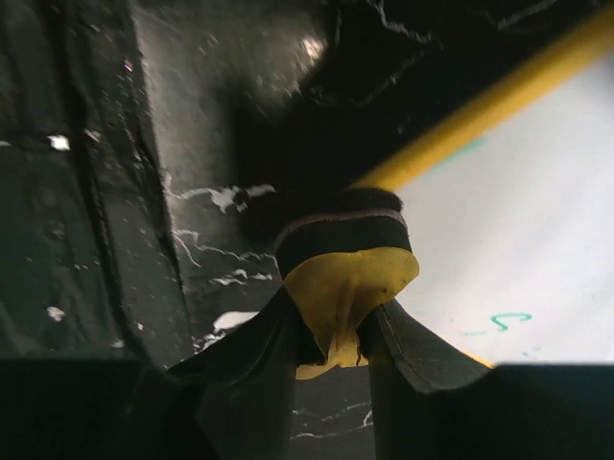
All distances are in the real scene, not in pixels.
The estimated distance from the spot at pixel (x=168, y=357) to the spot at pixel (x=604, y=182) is 23.1 centimeters.
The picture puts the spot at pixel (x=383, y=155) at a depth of 18.5 centimeters.
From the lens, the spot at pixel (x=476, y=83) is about 17.8 centimeters away.
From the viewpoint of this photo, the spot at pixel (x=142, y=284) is 19.4 centimeters away.
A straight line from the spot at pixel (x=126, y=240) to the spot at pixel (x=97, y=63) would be 7.0 centimeters long.
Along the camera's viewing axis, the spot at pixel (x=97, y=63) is 15.4 centimeters out.
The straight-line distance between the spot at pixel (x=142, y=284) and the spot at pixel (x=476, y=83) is 17.5 centimeters.
